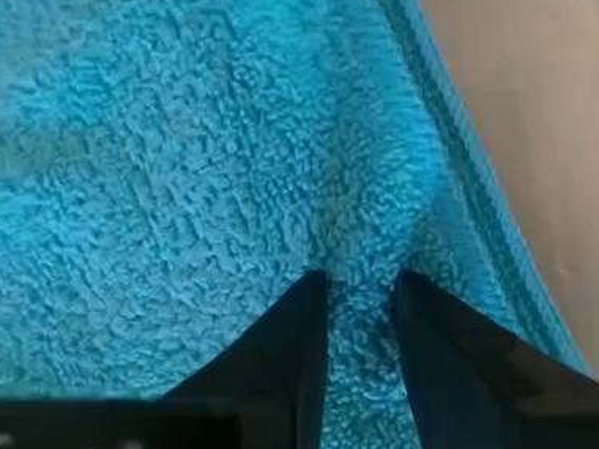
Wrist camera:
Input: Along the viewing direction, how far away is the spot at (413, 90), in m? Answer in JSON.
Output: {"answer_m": 0.097}
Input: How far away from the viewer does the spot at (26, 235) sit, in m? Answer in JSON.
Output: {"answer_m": 0.120}
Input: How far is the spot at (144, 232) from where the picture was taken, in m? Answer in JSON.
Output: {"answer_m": 0.114}
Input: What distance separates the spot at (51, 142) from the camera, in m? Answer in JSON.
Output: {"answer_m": 0.115}
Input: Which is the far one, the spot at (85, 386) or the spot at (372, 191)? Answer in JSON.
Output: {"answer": "spot at (85, 386)"}
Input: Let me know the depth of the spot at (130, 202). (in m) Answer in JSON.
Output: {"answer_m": 0.113}
